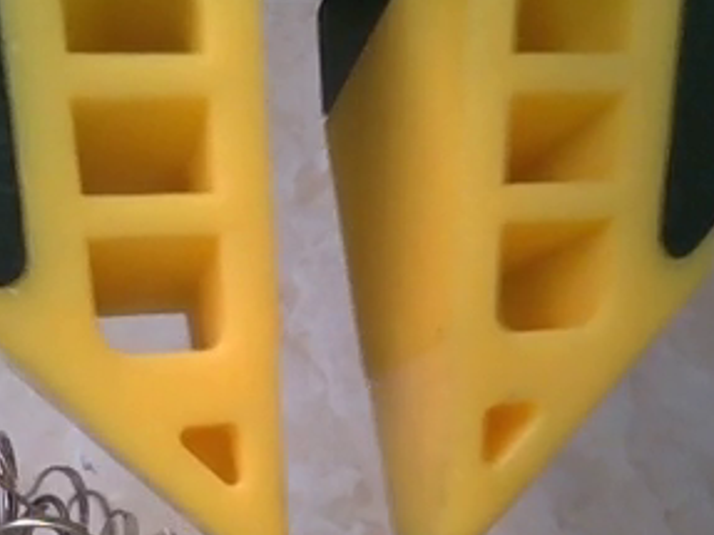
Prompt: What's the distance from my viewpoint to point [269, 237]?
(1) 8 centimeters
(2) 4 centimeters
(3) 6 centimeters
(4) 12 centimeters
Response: 1

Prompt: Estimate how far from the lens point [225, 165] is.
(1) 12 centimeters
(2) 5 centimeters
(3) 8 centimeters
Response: 3

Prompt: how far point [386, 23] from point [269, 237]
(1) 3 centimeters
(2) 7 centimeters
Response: 1

